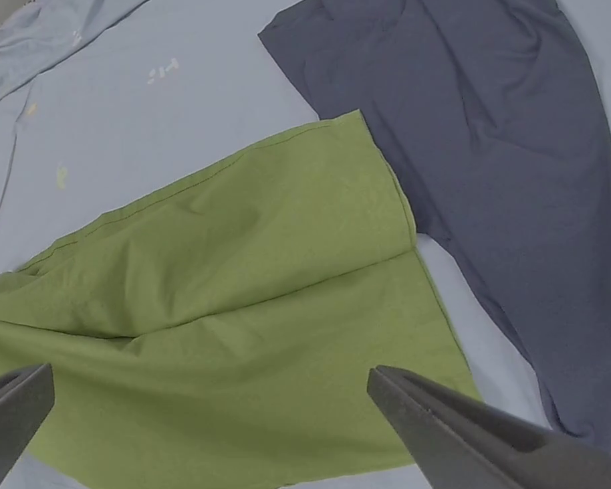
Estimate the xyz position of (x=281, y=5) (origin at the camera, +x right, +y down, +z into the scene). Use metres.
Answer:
(-0.015, -0.305, 0.390)

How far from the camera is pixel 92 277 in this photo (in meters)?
0.23

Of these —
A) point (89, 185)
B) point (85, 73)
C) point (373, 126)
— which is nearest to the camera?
point (373, 126)

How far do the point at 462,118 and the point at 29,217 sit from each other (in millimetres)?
508

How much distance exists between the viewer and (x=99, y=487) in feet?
0.70

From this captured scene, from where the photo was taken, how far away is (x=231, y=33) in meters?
0.39

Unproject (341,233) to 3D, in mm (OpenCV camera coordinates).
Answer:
(26, -7, 252)

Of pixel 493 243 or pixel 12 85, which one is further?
pixel 12 85

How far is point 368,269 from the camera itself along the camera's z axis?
0.841ft

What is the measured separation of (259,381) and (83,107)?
453mm

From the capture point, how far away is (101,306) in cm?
23.9

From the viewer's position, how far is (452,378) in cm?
22.3

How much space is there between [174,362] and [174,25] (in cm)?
46.6

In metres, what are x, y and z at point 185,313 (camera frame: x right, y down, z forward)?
(-0.088, 0.054, 0.250)

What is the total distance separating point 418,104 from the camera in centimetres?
29.0

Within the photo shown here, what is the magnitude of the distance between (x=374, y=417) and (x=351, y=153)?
191 millimetres

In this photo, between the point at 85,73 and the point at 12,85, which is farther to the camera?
the point at 12,85

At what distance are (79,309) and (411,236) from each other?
10.06 inches

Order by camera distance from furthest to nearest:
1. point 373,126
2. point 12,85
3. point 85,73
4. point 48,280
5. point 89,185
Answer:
point 12,85 > point 85,73 > point 89,185 > point 373,126 > point 48,280

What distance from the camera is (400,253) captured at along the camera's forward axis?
25.2 centimetres

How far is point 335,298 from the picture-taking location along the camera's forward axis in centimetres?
25.1

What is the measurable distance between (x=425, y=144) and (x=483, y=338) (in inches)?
5.84

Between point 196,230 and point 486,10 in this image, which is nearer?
point 196,230
